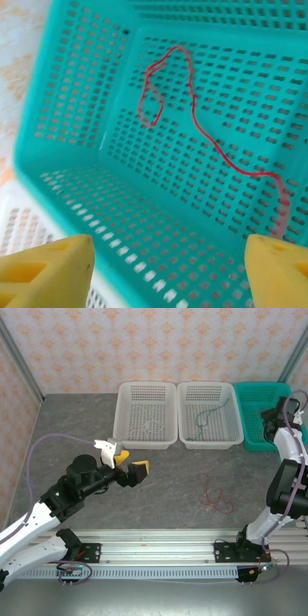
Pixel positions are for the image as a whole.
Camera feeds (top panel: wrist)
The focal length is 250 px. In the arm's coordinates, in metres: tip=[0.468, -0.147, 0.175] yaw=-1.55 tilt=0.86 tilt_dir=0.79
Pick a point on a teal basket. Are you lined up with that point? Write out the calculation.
Teal basket: pixel (90, 96)
Spot straight below the gripper: (283, 209)
Gap right in the picture ≈ -0.219 m
Gap up in the picture ≈ 0.137 m
Picture right, in the arm's axes = (cos(yaw), sin(yaw)) = (cos(-1.55), sin(-1.55)) = (0.021, -1.000)
Picture up, in the arm's axes = (-sin(yaw), cos(yaw)) = (1.000, 0.021)
Move = gap right × picture right + gap up × picture up = -0.219 × (0.021, -1.000) + 0.137 × (1.000, 0.021) = (0.132, 0.222) m
Goal = tip + move = (0.468, -0.147) + (0.132, 0.222) = (0.600, 0.075) m
Distance to move = √(0.132² + 0.222²) = 0.258 m
Lined up (within 0.02 m)? 0.258 ≥ 0.02, so no
